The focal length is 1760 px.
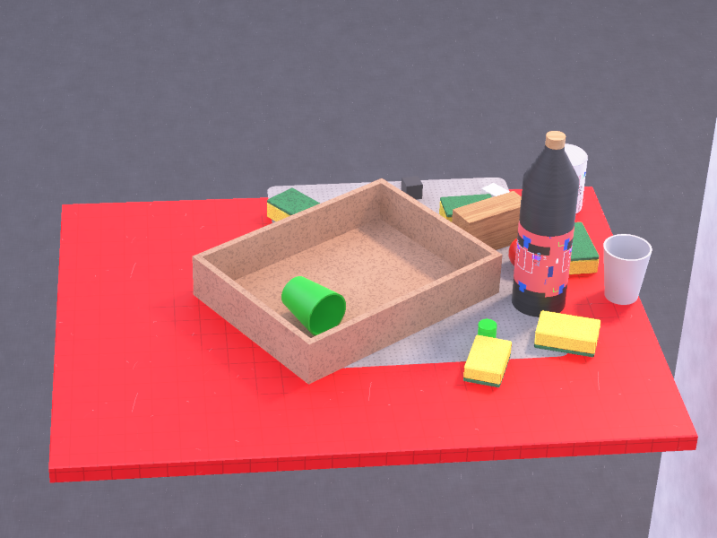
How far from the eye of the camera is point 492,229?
296.9cm

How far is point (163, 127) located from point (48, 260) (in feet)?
2.417

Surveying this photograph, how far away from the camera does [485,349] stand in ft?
8.913

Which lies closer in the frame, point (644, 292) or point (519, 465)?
point (519, 465)

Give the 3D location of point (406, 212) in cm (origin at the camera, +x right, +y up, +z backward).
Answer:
(8.2, 9.5, -300.0)

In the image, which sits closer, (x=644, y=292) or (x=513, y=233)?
(x=513, y=233)

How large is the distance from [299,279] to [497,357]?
340mm

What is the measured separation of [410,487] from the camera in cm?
382.3

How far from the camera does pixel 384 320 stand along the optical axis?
272.7 cm

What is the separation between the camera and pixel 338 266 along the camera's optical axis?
9.641 feet

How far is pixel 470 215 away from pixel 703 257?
1.792 ft

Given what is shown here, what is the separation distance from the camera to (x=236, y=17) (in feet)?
18.710

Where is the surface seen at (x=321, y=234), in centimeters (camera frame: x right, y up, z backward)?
(-6.3, 5.8, -298.5)

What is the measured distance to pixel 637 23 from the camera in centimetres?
575.2

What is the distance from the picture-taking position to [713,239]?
3.188m

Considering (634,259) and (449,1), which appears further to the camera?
(449,1)

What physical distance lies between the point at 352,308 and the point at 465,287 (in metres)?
0.185
